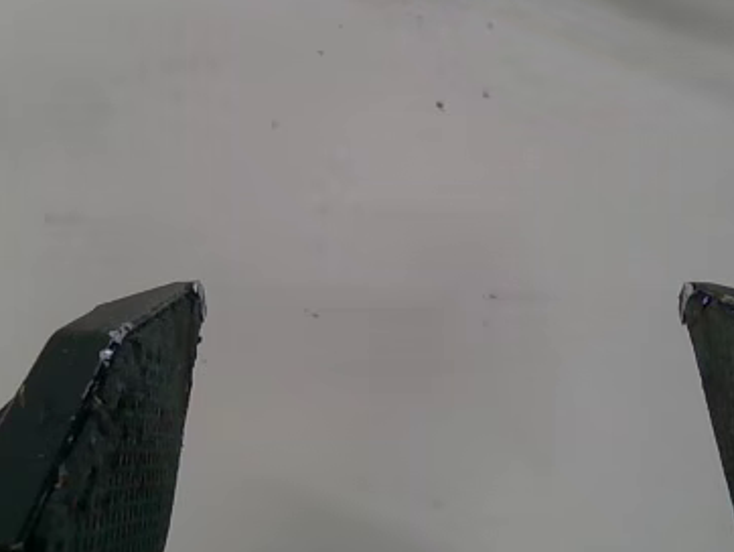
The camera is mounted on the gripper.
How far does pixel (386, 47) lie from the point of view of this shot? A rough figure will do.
19 cm.
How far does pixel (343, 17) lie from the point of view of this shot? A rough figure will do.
19 cm.
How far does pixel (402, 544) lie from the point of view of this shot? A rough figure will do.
12 cm.
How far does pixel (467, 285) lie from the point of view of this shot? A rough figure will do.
15 cm.
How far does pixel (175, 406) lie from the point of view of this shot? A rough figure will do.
9 cm.
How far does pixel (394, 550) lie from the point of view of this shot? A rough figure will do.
12 cm.
